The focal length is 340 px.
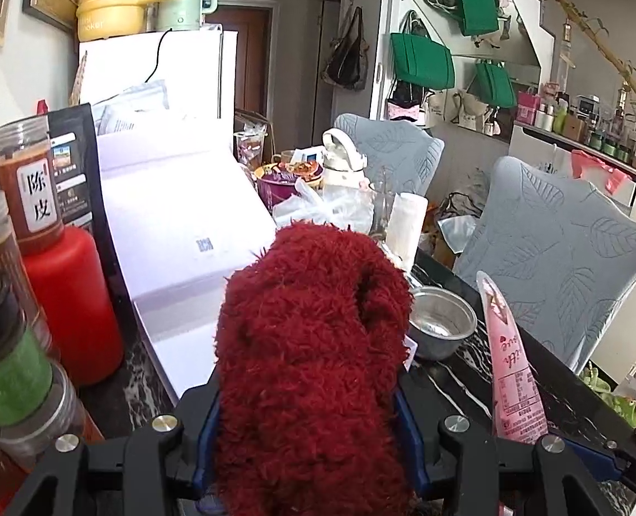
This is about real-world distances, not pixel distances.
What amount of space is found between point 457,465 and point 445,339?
30.7 cm

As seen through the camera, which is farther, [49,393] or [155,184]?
[155,184]

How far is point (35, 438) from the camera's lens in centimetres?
13.6

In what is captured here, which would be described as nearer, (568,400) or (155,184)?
(568,400)

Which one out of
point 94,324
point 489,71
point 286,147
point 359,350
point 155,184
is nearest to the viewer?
point 359,350

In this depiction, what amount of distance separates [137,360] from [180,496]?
1.099 ft

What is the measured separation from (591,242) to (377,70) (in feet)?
5.733

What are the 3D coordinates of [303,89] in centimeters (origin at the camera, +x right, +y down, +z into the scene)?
(-13.4, -170.1, 314.3)

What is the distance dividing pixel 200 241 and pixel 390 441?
38.6cm

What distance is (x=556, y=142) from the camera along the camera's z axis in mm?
1353

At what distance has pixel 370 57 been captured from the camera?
1.937 metres

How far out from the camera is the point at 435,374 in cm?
36.8

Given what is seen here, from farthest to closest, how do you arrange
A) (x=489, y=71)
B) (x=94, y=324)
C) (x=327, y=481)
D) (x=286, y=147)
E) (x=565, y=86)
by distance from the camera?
(x=286, y=147) > (x=489, y=71) > (x=565, y=86) > (x=94, y=324) > (x=327, y=481)

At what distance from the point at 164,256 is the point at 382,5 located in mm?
2102

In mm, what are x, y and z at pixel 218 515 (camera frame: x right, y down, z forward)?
(-78, 204, 206)

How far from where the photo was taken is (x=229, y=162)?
0.523 m

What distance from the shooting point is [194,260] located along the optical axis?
399 mm

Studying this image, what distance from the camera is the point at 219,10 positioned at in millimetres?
2988

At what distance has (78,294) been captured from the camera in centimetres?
25.5

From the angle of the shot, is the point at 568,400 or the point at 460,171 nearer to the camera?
the point at 568,400

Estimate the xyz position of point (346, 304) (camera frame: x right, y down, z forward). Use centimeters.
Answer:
(0.8, 1.2, 9.0)

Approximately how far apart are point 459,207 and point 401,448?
87.15 inches

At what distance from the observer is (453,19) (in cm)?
187.3
